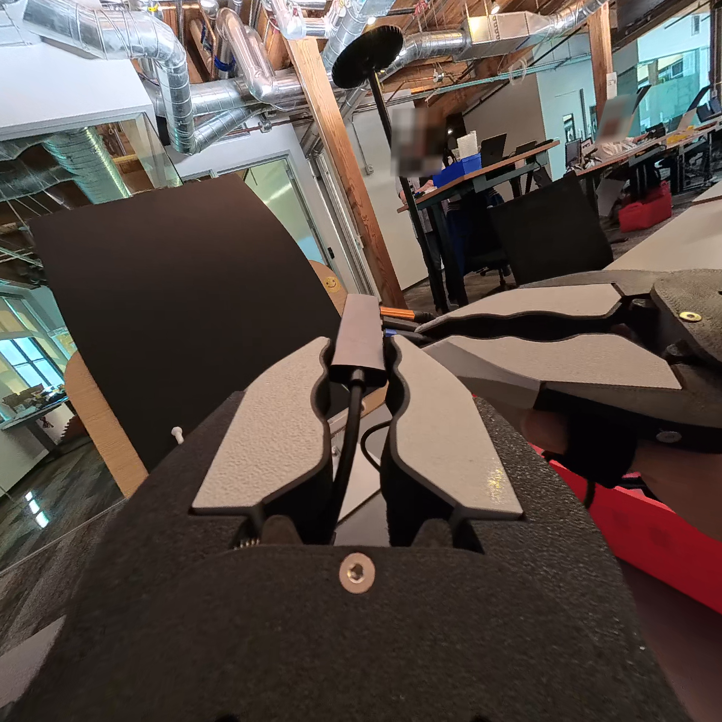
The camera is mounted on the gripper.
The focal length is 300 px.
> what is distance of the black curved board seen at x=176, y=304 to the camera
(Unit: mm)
About 380 mm.
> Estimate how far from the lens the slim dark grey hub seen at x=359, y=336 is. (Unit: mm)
About 133 mm.
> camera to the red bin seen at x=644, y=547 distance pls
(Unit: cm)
About 24 cm.
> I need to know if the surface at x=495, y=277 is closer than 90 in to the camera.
No.
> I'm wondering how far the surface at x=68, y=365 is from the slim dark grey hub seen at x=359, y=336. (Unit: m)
About 0.37 m.
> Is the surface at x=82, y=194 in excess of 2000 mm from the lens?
Yes.
